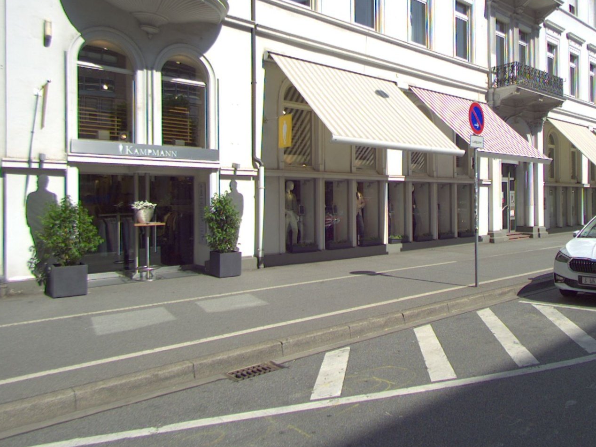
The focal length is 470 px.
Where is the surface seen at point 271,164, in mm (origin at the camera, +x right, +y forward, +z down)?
(-620, 11325, -1379)

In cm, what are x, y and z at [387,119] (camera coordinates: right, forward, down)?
(219, 1108, -243)

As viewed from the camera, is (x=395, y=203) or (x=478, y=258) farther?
(x=395, y=203)

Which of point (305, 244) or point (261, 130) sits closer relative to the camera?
point (261, 130)

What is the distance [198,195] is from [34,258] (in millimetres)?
3527

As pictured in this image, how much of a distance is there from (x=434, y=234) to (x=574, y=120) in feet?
38.5

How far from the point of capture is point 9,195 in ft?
27.3

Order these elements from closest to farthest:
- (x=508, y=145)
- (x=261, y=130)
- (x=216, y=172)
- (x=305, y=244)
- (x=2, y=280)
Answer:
(x=2, y=280), (x=216, y=172), (x=261, y=130), (x=305, y=244), (x=508, y=145)

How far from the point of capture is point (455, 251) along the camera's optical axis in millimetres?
13889

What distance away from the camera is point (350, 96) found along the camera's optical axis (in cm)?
1116

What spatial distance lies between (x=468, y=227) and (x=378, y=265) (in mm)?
7030

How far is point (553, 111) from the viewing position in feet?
64.7

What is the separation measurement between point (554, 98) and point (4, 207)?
732 inches

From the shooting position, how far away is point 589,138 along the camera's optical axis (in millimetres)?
19757

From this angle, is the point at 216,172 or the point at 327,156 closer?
the point at 216,172

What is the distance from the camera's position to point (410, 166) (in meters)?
14.2

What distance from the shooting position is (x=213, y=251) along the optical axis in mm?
10226

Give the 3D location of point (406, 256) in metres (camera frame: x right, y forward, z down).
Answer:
(3.06, 12.87, 0.90)

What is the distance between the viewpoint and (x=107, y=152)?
9.02 meters

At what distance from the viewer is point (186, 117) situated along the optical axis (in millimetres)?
10929

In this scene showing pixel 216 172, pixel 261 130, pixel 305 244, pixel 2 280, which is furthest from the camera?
pixel 305 244

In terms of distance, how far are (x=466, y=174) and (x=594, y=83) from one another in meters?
13.2

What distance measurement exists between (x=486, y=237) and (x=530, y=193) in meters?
4.00
